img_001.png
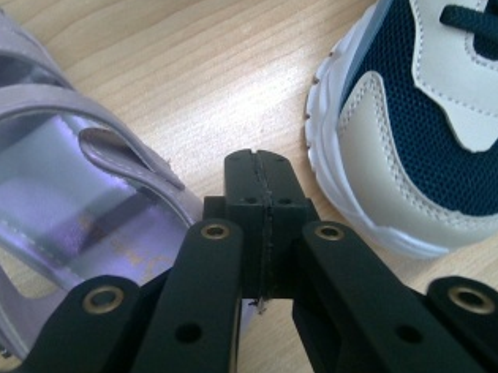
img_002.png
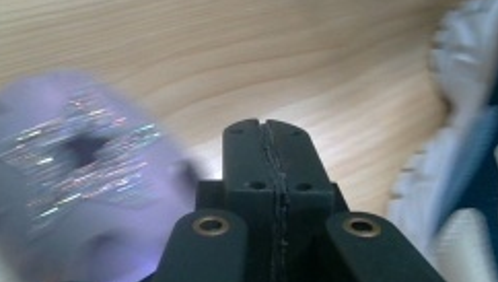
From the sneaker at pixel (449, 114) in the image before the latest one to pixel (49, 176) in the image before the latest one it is 15.0 centimeters.
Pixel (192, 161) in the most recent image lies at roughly 19.9 centimeters from the camera.
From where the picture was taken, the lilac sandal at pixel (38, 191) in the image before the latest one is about 13.1 centimeters away.
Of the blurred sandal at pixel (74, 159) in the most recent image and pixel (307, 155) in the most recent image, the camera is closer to pixel (307, 155) in the most recent image.
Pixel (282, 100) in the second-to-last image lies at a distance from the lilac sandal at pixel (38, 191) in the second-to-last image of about 11.3 centimeters.
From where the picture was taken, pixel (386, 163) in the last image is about 23.5 centimeters away.
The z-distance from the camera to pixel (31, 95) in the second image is 18.3 centimeters.
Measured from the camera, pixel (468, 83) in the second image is 24.6 centimeters away.
